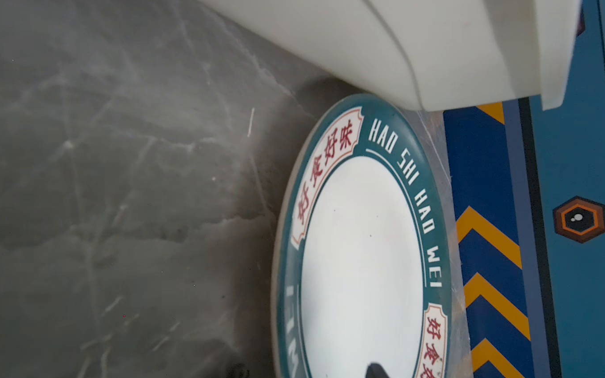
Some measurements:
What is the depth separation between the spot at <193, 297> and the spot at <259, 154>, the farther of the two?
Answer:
Around 3 cm
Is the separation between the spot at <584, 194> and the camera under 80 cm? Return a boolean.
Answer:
True
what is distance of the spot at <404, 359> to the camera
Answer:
Around 17 cm
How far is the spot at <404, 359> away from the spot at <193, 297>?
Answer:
Around 15 cm
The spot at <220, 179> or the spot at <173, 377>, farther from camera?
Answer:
The spot at <220, 179>
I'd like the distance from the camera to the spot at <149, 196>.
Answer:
Around 8 cm
